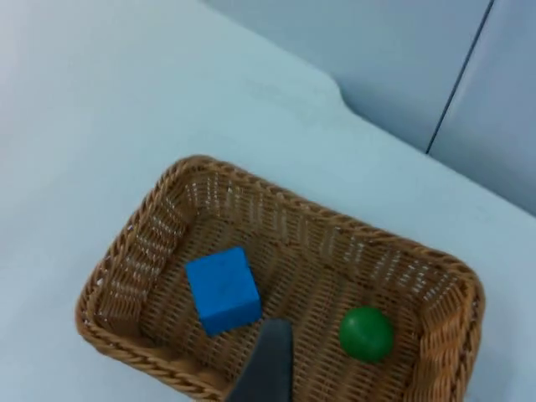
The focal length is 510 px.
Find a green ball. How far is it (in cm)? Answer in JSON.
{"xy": [365, 332], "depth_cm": 40.3}
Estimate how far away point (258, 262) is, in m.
0.477
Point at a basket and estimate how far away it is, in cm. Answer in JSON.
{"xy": [321, 264], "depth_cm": 47.2}
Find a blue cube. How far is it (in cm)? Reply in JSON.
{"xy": [220, 278], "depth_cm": 40.9}
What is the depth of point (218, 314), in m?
0.401
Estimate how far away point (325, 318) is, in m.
0.447
